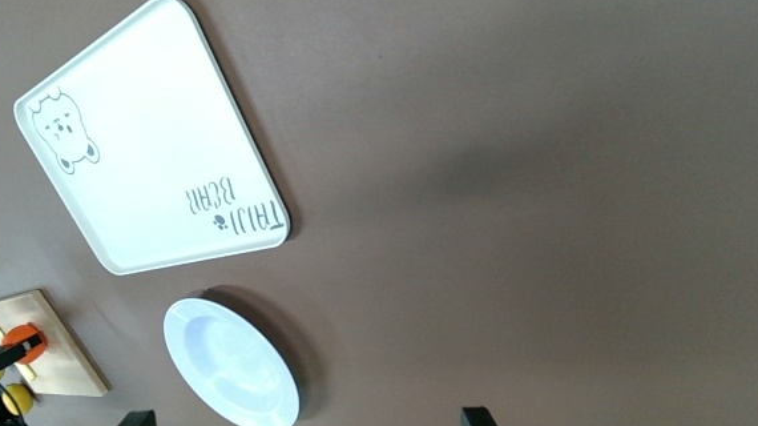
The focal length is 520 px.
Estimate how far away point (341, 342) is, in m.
0.586
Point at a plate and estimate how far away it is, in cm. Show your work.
Location: (222, 356)
Edge pixels: (171, 306), (290, 425)
Size in pixels = sqrt((290 - 171)^2 + (425 - 306)^2) = 168 px
Real size: about 21.9 cm
Distance = focal length * real size / size in pixels = 520 * 21.9 / 168 = 67.8 cm
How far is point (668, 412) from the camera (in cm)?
42.1
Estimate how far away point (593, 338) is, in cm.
42.5
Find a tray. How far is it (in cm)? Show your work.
Location: (136, 132)
Edge pixels: (93, 43), (196, 260)
Size in pixels = sqrt((196 - 93)^2 + (260 - 43)^2) = 240 px
Real size: about 26.9 cm
Distance = focal length * real size / size in pixels = 520 * 26.9 / 240 = 58.3 cm
